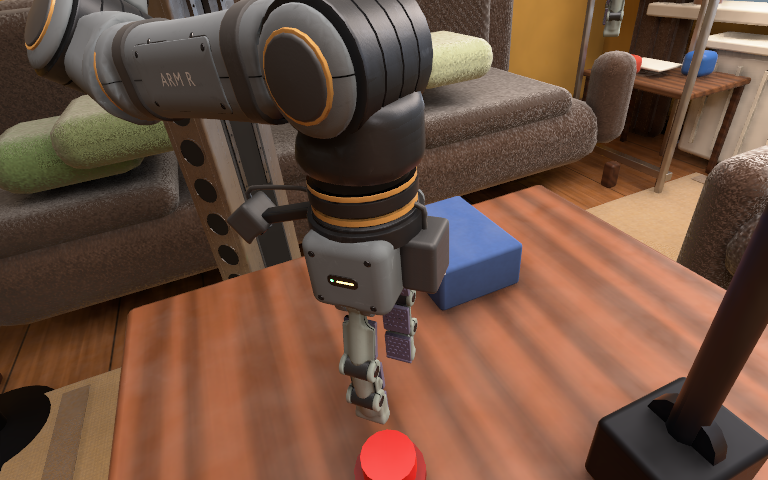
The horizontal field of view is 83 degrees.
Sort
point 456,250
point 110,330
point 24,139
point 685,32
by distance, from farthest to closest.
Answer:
point 685,32
point 110,330
point 24,139
point 456,250

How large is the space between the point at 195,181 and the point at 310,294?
573 millimetres

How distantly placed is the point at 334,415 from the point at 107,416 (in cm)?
127.3

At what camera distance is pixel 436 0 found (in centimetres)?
210.2

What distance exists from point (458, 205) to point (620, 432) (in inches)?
12.25

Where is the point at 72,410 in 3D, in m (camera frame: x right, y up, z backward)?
(-0.947, -0.518, -1.316)

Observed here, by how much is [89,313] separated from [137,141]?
2.803 feet

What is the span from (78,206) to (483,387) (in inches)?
58.26

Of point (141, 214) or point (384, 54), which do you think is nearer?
point (384, 54)

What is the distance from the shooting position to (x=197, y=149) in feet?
2.881

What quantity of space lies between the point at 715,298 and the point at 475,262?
0.246 metres

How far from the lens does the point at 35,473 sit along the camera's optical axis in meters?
1.162

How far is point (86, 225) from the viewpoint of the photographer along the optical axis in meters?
1.386

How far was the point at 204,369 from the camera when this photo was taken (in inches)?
16.53

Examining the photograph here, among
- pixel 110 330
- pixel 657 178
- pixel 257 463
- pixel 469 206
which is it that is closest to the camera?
pixel 257 463

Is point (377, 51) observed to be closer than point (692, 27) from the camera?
Yes

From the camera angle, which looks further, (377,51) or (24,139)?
(24,139)

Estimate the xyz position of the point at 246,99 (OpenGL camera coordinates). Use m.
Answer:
(-0.072, 0.074, -0.228)

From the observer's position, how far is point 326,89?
18.0 centimetres

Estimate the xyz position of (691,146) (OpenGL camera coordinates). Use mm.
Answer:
(1624, 494, -2285)

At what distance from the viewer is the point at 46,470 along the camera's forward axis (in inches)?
45.68

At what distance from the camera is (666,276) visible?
1.547 feet

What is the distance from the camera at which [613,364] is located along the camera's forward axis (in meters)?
0.383
